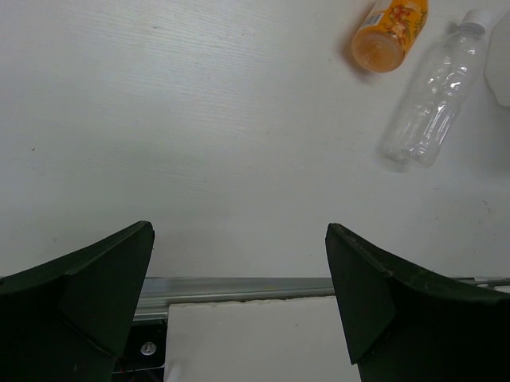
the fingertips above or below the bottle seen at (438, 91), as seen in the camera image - Below.
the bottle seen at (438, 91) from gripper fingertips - 39 centimetres.
